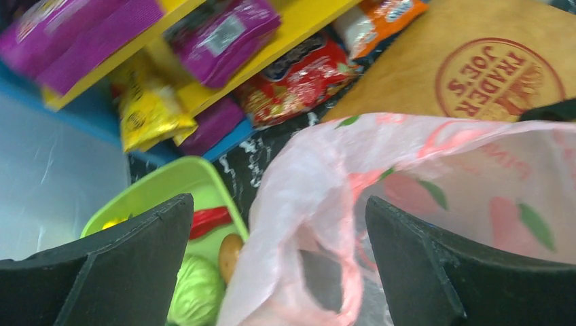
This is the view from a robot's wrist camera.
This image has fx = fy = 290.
State the position of the packet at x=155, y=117 relative to the fingertips of the gripper as x, y, z values in centimetres, with the camera axes being x right, y down, z forward. -> (-16.1, -8.0, 22.6)
from the fingertips to the red pepper, what's the x, y, z offset in centimetres? axes are x right, y down, z forward. -> (-11.4, 6.6, 32.5)
